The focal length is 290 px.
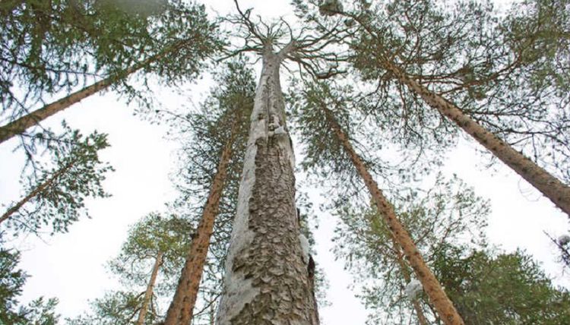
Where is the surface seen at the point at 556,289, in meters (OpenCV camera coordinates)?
(8.50, 3.98, 9.23)

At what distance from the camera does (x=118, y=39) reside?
14.7ft

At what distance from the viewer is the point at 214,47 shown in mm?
7164

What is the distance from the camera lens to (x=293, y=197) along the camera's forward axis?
2.13m

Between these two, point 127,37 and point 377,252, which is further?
point 377,252

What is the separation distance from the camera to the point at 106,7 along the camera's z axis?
4242mm

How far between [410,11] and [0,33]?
24.0ft

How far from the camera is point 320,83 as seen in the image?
8.84 metres

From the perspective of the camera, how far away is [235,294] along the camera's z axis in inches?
50.4

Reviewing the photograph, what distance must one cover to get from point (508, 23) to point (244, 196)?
7.02m

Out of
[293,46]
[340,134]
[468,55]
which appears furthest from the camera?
[293,46]

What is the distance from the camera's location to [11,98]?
3543 millimetres

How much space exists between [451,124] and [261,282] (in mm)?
7964

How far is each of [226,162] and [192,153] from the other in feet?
4.25

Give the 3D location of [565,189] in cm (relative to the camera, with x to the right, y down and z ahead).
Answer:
(388, 37, 407)

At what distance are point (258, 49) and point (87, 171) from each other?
21.4 feet

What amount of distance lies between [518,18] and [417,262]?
17.6 feet

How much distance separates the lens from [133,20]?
177 inches

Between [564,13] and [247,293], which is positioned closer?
[247,293]

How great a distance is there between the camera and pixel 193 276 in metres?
5.68

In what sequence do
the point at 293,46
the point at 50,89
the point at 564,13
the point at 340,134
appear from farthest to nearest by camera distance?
the point at 293,46 → the point at 340,134 → the point at 564,13 → the point at 50,89

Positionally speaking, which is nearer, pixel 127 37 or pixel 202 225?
pixel 127 37

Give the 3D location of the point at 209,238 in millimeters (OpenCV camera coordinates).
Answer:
(-1569, 1569, 6121)
